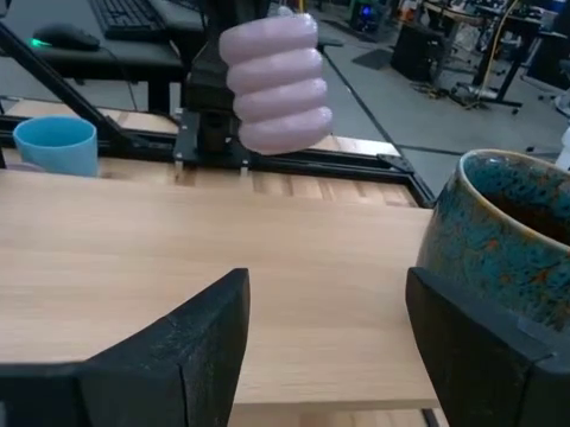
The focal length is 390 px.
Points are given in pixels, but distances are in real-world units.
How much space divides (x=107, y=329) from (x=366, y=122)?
295.9cm

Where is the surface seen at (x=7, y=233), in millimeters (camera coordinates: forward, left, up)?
(260, 186, -13)

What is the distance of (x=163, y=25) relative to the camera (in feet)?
3.029

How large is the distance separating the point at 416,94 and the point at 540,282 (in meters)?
4.040

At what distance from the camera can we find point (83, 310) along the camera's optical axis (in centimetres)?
22.5

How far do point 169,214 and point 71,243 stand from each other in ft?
0.236

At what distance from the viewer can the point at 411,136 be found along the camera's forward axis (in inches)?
114.70

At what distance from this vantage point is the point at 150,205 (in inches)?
12.27

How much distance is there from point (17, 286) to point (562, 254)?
287 mm

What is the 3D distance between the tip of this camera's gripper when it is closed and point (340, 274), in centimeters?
18.7

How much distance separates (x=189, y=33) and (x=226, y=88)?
1.237 feet

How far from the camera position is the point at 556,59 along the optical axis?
424.2 cm

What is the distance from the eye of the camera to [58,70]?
79.8 cm

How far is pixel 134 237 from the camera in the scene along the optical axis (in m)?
0.280

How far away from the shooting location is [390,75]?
13.803 feet

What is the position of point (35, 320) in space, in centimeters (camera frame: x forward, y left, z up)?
(21.4, 13.8, -5.9)

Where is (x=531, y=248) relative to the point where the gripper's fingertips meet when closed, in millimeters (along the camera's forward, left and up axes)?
(56, -95, 4)

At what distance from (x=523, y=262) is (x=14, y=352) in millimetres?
252

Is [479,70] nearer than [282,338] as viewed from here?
No

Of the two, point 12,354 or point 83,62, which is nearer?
point 12,354

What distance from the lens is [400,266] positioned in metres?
0.314

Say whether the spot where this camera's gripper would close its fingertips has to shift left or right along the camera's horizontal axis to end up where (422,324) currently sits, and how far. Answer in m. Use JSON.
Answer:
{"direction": "right", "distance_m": 0.020}

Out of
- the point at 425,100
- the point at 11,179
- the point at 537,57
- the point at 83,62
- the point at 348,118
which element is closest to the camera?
the point at 11,179

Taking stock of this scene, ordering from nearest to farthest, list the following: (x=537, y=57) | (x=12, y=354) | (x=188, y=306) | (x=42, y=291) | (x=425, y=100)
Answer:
(x=188, y=306) < (x=12, y=354) < (x=42, y=291) < (x=425, y=100) < (x=537, y=57)

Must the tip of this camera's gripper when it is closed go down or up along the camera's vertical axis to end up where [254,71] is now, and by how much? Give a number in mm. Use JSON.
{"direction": "up", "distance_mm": 134}

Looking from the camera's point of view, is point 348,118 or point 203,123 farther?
point 348,118

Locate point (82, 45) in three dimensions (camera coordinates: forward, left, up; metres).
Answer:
(0.809, 0.422, 0.351)
